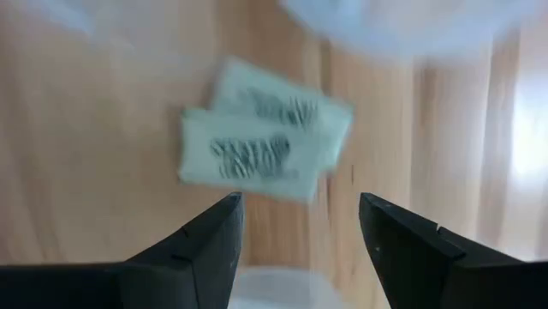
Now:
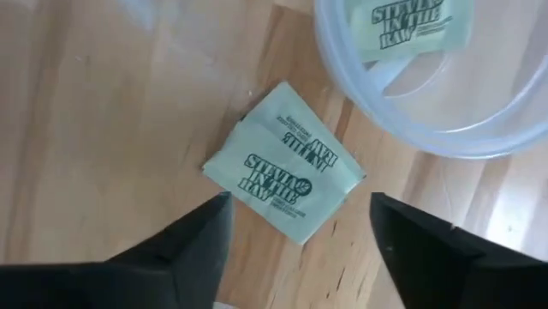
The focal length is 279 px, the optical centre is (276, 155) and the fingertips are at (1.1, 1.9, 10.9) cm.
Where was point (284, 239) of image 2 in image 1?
[293, 204]
